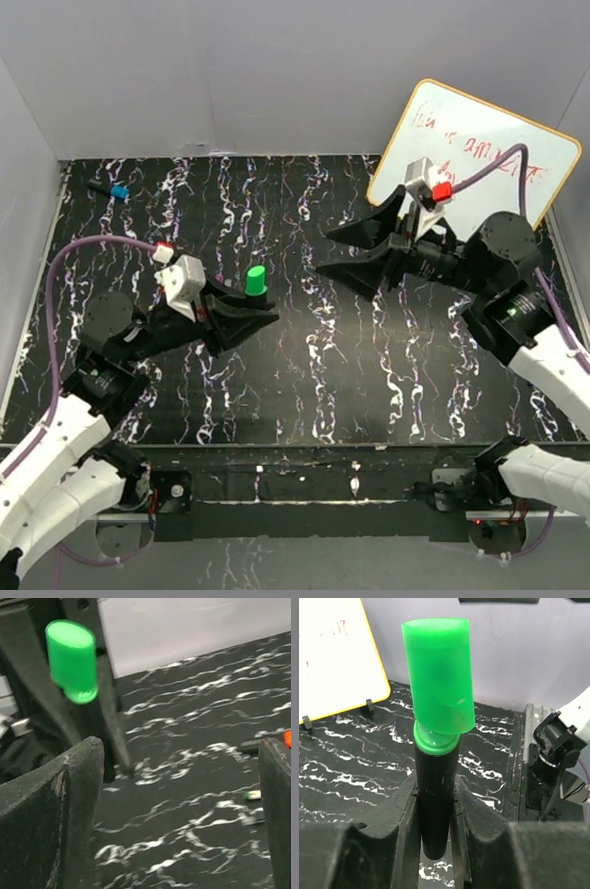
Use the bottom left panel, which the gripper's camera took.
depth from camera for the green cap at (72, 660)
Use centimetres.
about 19.7cm
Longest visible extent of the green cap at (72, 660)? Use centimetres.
about 4.3cm
